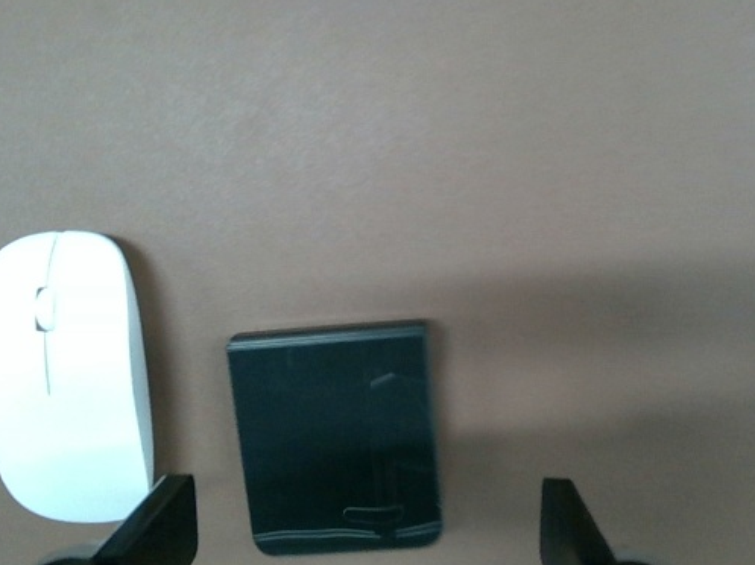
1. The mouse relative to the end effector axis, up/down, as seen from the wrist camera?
up by 31 mm
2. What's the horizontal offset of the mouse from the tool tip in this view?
left by 108 mm
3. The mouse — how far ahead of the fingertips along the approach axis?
38 mm
